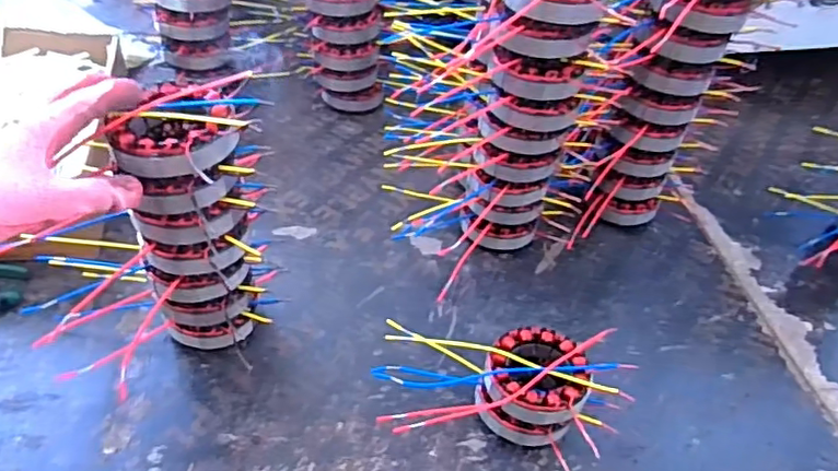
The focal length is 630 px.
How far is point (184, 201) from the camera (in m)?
0.469
